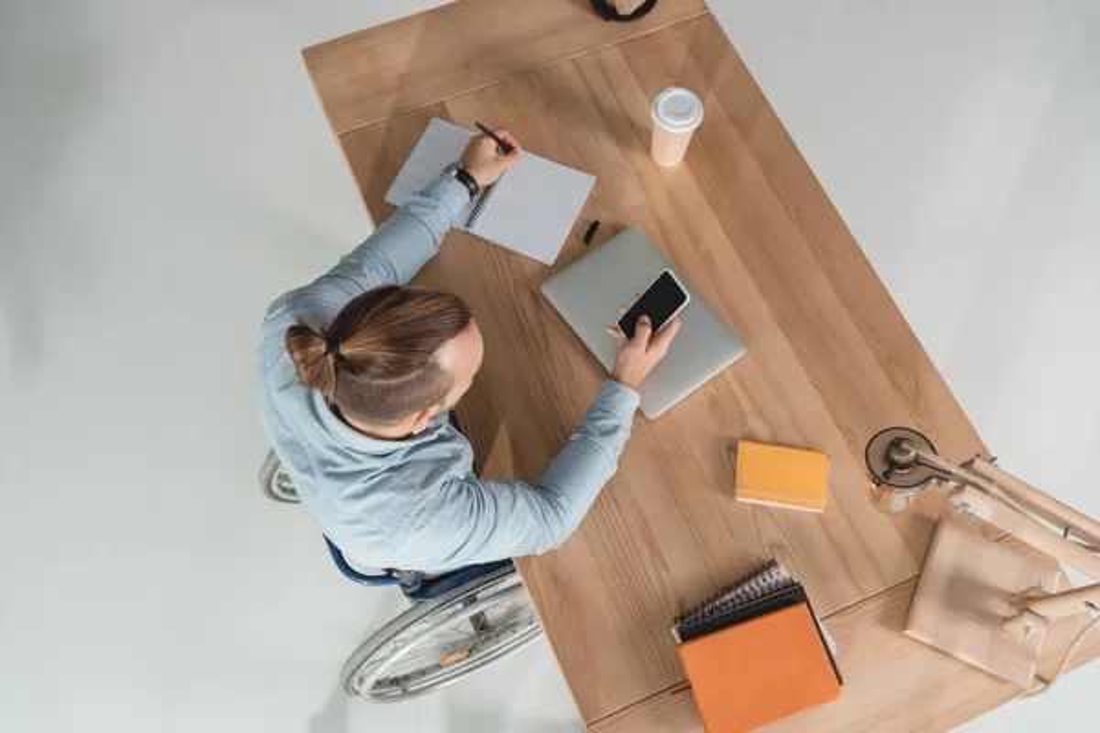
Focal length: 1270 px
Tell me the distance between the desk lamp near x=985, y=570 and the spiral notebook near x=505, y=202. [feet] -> Roughly 3.5 ft
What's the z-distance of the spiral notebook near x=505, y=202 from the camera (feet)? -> Roughly 7.9 ft
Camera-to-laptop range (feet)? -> Roughly 7.6 ft
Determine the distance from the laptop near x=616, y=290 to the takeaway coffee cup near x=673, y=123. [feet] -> Roughly 1.0 ft
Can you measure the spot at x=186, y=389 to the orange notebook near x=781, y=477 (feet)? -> Roughly 5.6 ft
